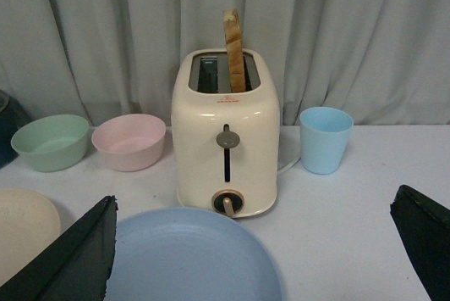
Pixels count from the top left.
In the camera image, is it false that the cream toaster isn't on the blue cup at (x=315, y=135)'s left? yes
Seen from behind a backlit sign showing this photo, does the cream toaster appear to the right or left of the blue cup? right
